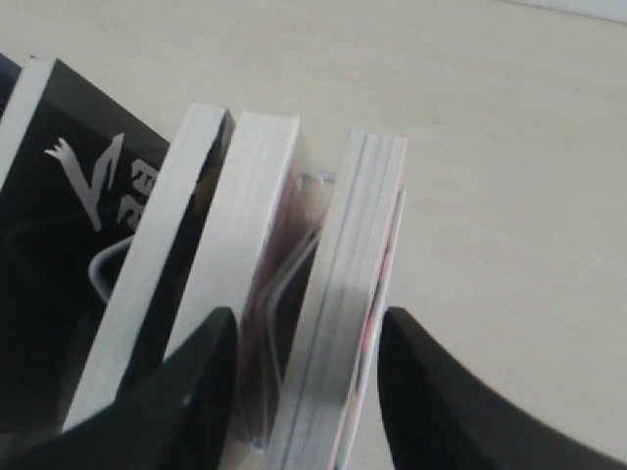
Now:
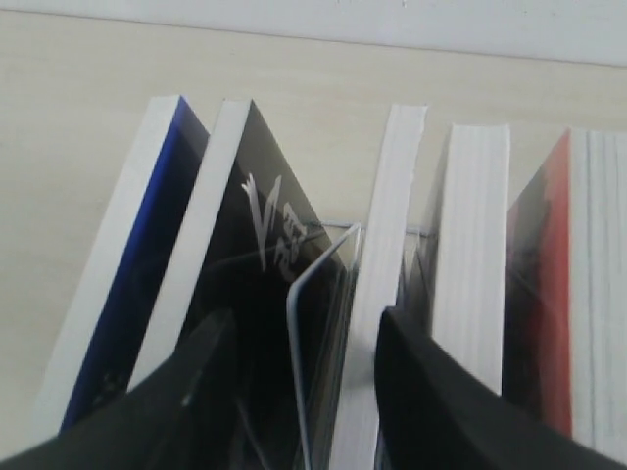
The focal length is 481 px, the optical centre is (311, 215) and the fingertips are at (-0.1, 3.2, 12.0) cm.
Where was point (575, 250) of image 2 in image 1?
[320, 260]
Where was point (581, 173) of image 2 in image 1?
[347, 178]
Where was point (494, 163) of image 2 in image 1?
[272, 158]
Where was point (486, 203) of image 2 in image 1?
[253, 202]
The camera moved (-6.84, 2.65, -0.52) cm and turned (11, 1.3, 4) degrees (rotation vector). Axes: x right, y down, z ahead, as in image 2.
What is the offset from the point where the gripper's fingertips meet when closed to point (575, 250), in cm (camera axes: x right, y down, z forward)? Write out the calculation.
Same point in image 1: (320, 260)
Lens distortion: small
Without the rotation = (320, 260) rotated by (-11, -1.3, -4) degrees = (316, 356)
Disparity in x = 316 − 575 = -259 px
Pixels from centre = 316 − 311 = 5 px
Depth = (focal length × move right − pixels from centre × move ahead) / disparity = (481 × (-6.84) − 5 × (-0.52)) / (-259) = (-3290.04 − (-2.6)) / (-259) = -3287.44 / (-259) = 12.7 cm
Right of the camera = (x − centre x) × depth / focal length = (575 − 311) × 12.7 / 481 = 7.0 cm
Down from the camera = (y − centre y) × depth / focal length = (250 − 215) × 12.7 / 481 = 0.9 cm
From the fingertips = (right, down, depth) − fingertips = (7.0, 0.9, 12.7) − (-0.1, 3.2, 12.0) = (7.1, -2.3, 0.7) cm
Would the fingertips close on that exact spot? no
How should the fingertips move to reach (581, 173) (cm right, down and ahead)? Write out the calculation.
Same point in image 1: (347, 178)
Lens distortion: small
Without the rotation = (347, 178) rotated by (-11, -1.3, -4) degrees = (337, 269)
Disparity in x = 337 − 581 = -244 px
Pixels from centre = 337 − 311 = 26 px
Depth = (focal length × move right − pixels from centre × move ahead) / disparity = (481 × (-6.84) − 26 × (-0.52)) / (-244) = (-3290.04 − (-13.52)) / (-244) = -3276.52 / (-244) = 13.4 cm
Right of the camera = (x − centre x) × depth / focal length = (581 − 311) × 13.4 / 481 = 7.5 cm
Down from the camera = (y − centre y) × depth / focal length = (173 − 215) × 13.4 / 481 = -1.2 cm
From the fingertips = (right, down, depth) − fingertips = (7.5, -1.2, 13.4) − (-0.1, 3.2, 12.0) = (7.6, -4.4, 1.4) cm
Would the fingertips close on that exact spot? no
